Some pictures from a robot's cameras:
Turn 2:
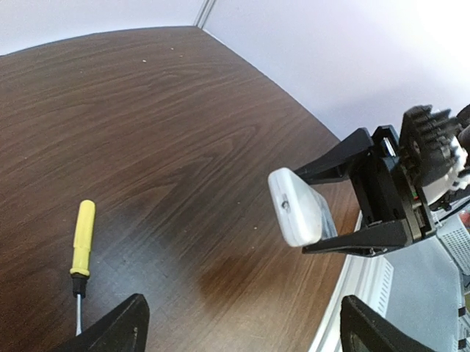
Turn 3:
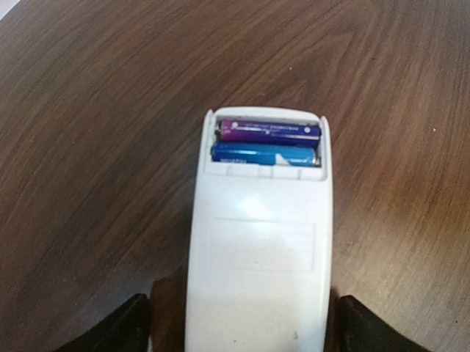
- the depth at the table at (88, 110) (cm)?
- 12.5 centimeters
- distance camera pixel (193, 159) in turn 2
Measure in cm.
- 35.1 centimeters
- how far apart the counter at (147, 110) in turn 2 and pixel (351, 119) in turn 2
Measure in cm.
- 53.5 centimeters
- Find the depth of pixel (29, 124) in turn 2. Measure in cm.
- 24.6 centimeters
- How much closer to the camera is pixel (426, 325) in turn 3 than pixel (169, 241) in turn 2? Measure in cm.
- 17.5 centimeters
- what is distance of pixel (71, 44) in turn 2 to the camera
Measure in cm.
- 37.6 centimeters
